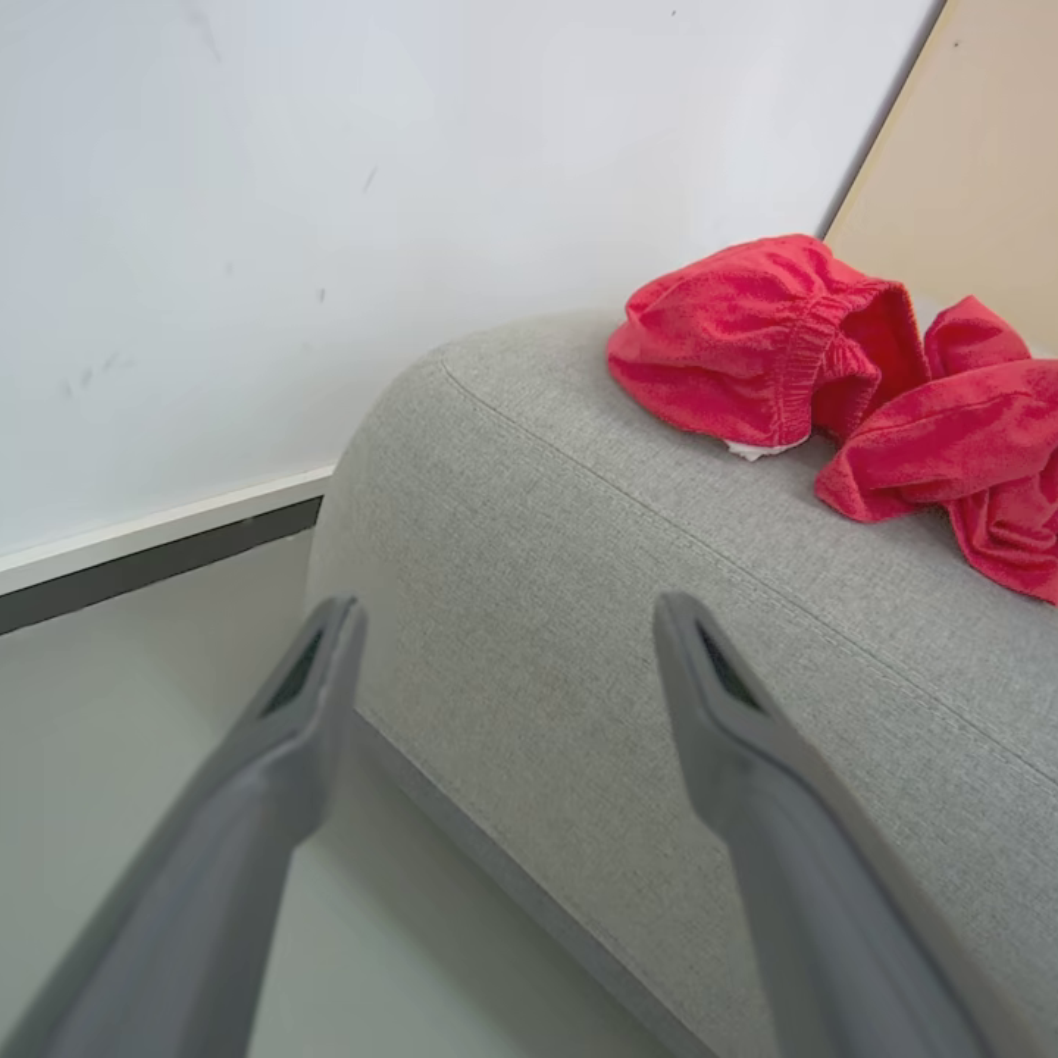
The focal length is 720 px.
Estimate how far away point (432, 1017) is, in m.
0.421
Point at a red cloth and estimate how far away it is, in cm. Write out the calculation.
Location: (767, 343)
Edges: (621, 383), (912, 311)
Apparent span = sqrt((912 - 621)**2 + (383 - 311)**2) = 300 px
True span ~ 14.0 cm
Distance from the camera = focal length * true span / apparent span = 720 * 14.0 / 300 = 33.6 cm
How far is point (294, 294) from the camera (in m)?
0.580
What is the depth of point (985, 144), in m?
1.084
